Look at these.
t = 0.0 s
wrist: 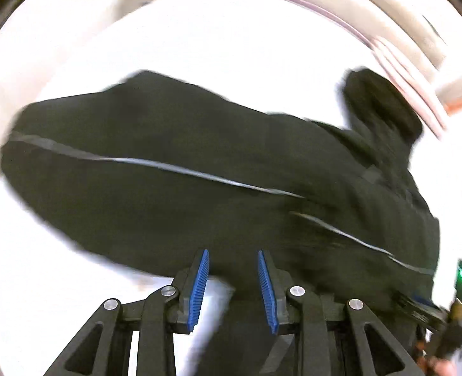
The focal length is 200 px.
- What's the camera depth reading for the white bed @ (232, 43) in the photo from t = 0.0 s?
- The depth is 33.4 centimeters.
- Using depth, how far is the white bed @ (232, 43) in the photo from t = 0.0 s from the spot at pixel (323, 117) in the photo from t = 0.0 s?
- Best guess: 24.6 centimeters.
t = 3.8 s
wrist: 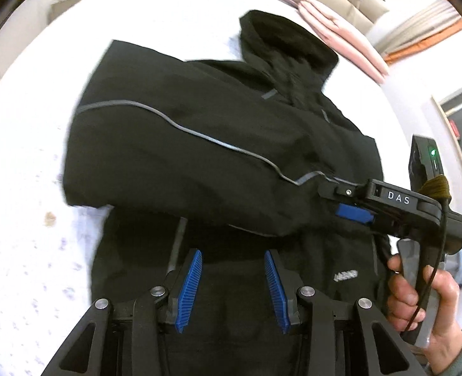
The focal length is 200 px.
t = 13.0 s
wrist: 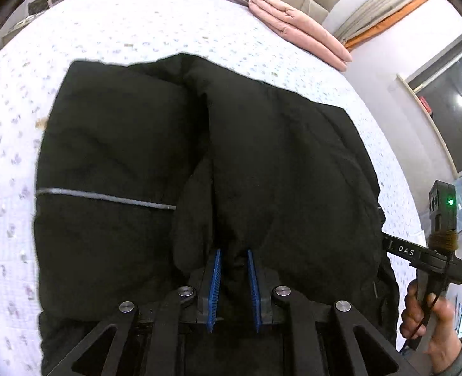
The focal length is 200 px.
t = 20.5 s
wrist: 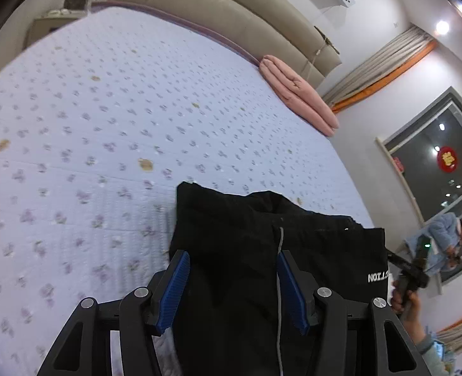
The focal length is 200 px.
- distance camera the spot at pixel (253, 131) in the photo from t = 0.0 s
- Depth: 20.7 centimeters.
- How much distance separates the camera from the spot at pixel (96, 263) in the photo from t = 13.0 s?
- 10.4 centimeters, roughly.
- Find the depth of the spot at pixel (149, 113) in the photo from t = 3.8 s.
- Roughly 18.5 centimeters.
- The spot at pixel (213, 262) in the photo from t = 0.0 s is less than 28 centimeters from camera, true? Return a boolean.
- True
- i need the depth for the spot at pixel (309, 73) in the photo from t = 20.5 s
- Maybe 149.3 centimeters.
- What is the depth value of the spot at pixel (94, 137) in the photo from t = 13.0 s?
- About 13.4 centimeters from the camera.
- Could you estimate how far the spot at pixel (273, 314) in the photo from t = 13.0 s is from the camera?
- Maybe 6.6 centimeters.
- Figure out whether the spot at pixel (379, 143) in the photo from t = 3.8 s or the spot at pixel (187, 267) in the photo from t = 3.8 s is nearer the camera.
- It's the spot at pixel (187, 267) in the photo from t = 3.8 s.
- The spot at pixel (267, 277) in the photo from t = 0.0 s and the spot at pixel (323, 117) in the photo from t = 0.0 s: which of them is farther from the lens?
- I think the spot at pixel (323, 117) in the photo from t = 0.0 s.
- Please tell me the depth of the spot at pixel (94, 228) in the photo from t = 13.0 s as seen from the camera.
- Somewhere near 11.3 centimeters.
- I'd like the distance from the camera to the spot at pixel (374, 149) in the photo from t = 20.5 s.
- Estimated at 160.3 centimeters.
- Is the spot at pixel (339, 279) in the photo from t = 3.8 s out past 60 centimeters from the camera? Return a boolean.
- False
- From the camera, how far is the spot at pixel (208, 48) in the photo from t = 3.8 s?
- Roughly 33.3 centimeters from the viewpoint.
